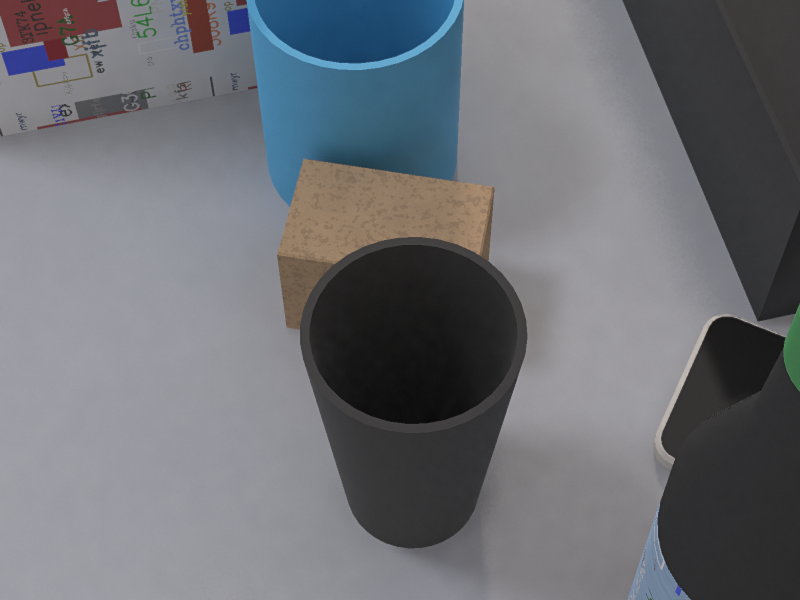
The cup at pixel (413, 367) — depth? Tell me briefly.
I'd estimate 21.4 in.
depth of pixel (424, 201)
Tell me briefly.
That's 22.5 in.
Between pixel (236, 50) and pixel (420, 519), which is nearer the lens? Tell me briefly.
It looks like pixel (420, 519) is nearer.
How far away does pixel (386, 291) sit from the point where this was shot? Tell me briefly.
19.9 in.
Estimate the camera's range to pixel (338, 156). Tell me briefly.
23.0 in, roughly.
